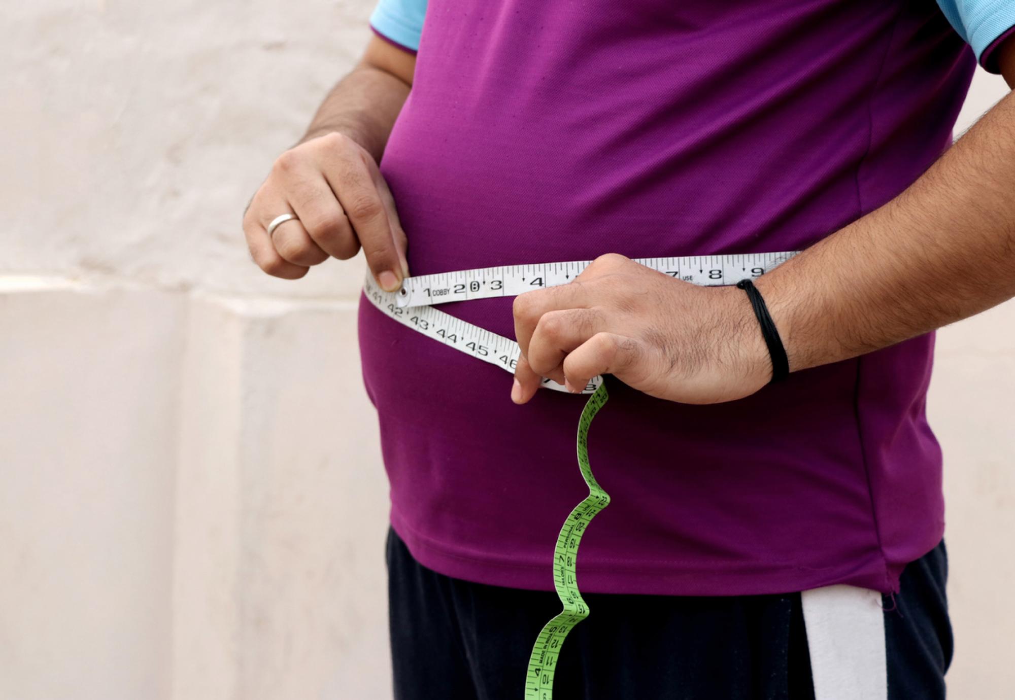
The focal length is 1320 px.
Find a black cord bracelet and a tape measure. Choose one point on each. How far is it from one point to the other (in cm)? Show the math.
Black cord bracelet: at (767, 331), depth ≈ 75.5 cm
Tape measure: at (506, 359), depth ≈ 82.4 cm
Offset across the image ≈ 15.0 cm
Depth offset = 82.4 − 75.5 = 6.9 cm
Distance = √(offset across the image² + depth offset²) = √(15.0² + 6.9²) = 16.5 cm
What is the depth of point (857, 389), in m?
0.813
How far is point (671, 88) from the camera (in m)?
0.802
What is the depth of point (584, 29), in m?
0.820
